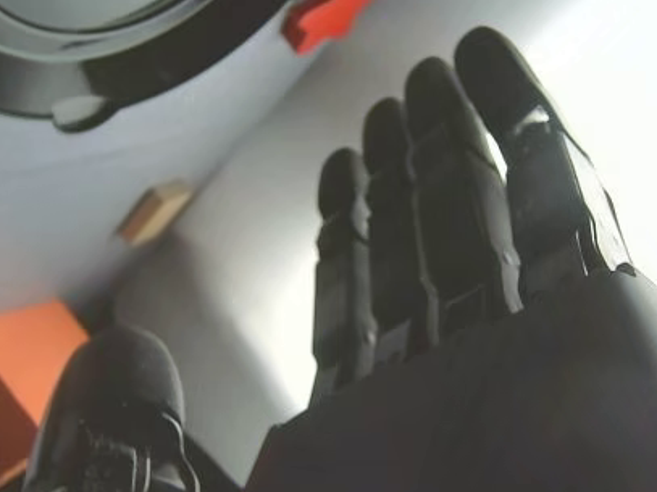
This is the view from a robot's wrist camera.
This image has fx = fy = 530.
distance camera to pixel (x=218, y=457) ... 58.6 cm
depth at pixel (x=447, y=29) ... 35.3 cm
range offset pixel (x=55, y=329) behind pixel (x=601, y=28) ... 11.1 cm
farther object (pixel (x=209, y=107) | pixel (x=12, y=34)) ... pixel (x=209, y=107)
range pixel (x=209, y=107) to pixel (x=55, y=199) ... 10.2 cm
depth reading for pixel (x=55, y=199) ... 31.0 cm
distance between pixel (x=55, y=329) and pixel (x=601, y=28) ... 44.8 cm
